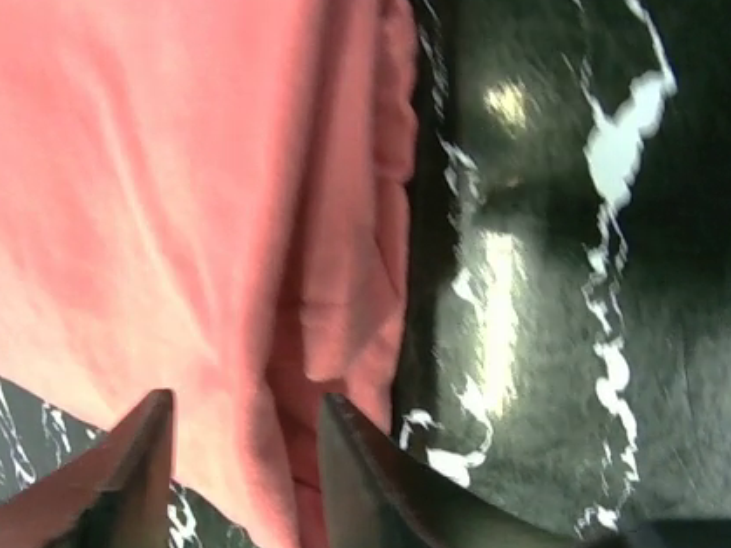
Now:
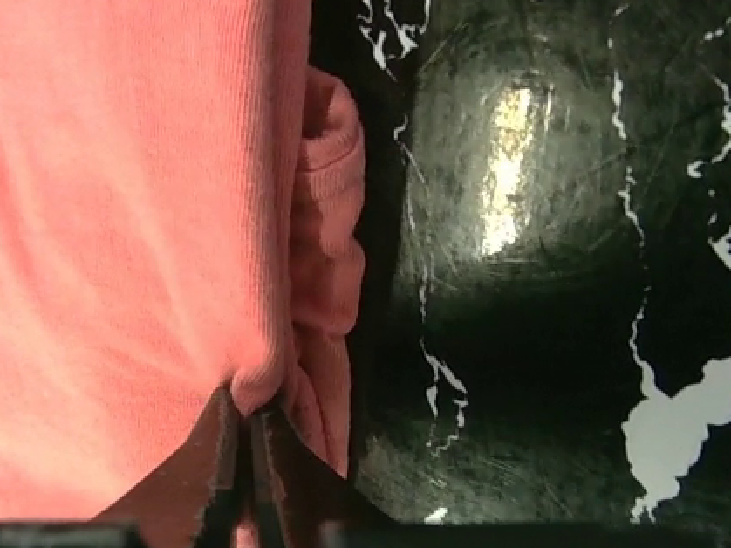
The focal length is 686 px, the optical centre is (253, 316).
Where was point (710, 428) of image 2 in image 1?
[643, 136]
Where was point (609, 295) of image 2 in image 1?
[566, 59]
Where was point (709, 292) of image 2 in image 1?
[628, 36]
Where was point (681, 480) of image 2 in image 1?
[629, 184]
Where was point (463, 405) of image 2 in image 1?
[474, 178]
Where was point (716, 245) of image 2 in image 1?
[628, 1]
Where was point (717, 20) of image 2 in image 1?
out of view
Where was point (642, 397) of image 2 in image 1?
[596, 128]
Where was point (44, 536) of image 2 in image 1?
on the gripper
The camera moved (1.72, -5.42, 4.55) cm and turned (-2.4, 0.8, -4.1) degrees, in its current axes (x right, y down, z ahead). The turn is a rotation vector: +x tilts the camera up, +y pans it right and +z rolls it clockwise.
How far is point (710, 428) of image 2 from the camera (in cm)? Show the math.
In image 1: (643, 136)
Lens distortion: too large to triangulate
Depth by eye ≈ 9.7 cm
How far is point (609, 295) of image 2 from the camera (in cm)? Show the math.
In image 1: (566, 59)
Lens distortion: small
With the camera's turn undone = (566, 59) rotated by (2.4, -0.8, 4.1) degrees = (578, 51)
Parallax in y = 51 - 295 = -244 px
Pixels from centre = 51 - 316 = -265 px
Depth = (focal length * move down - pixels from centre * move ahead) / parallax = (686 * (-5.42) - (-265) * 4.55) / (-244) = (-3718.12 - (-1205.75)) / (-244) = -2512.37 / (-244) = 10.3 cm
